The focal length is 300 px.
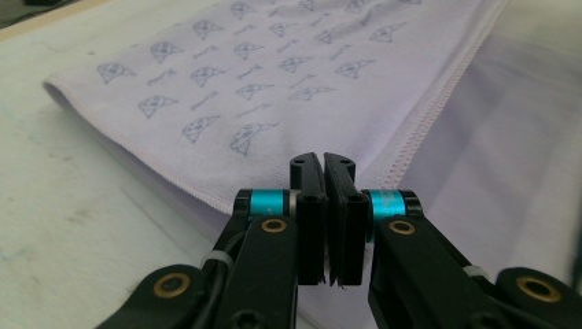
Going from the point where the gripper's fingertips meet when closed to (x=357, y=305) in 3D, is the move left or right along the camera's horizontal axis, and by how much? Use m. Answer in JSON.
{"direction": "right", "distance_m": 0.026}

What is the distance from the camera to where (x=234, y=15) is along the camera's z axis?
32.4 cm

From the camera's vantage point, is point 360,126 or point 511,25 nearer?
point 360,126

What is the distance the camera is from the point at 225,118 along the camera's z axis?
0.752 feet

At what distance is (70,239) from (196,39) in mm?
213

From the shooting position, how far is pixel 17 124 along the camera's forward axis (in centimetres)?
24.0

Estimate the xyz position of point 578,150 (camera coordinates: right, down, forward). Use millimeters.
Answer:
(223, -11, 230)

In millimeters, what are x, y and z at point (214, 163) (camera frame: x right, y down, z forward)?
(-51, -1, 198)

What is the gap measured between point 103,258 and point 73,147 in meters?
0.102

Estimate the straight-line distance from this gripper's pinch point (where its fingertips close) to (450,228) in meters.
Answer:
0.122

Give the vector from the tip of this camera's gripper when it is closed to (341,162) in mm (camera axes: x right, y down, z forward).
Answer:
(10, -8, 2)

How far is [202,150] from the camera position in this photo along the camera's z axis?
8.20 inches

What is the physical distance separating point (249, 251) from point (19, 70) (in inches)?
13.80

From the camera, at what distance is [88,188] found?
202 millimetres

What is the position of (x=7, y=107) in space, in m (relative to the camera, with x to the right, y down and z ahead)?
(-0.242, -0.049, 0.252)

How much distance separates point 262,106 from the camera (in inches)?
9.26

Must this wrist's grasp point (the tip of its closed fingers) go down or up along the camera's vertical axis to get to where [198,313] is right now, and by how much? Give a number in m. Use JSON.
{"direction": "down", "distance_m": 0.019}

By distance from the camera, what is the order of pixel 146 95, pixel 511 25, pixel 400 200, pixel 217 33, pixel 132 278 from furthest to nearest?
1. pixel 511 25
2. pixel 217 33
3. pixel 146 95
4. pixel 132 278
5. pixel 400 200

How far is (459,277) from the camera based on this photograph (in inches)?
2.21

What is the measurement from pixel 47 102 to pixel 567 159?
0.425 metres

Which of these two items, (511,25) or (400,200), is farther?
(511,25)

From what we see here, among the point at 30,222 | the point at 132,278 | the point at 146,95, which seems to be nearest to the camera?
the point at 132,278

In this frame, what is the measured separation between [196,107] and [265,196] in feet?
0.570

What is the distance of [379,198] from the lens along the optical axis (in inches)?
3.36

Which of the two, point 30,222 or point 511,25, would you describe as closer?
point 30,222

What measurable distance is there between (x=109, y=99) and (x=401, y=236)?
0.856ft

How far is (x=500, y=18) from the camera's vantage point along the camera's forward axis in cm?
35.5
